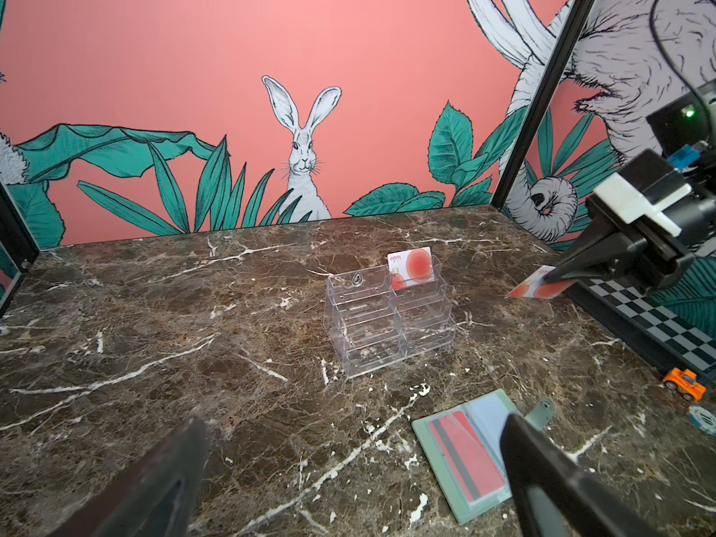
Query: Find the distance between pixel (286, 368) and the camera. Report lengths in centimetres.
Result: 43.4 cm
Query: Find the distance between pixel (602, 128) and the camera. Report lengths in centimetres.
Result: 73.7 cm
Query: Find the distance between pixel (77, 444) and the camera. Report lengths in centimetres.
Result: 32.7 cm
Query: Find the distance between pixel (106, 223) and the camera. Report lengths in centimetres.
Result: 58.6 cm
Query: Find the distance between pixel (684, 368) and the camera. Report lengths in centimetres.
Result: 51.0 cm
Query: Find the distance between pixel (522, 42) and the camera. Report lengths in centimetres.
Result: 74.2 cm
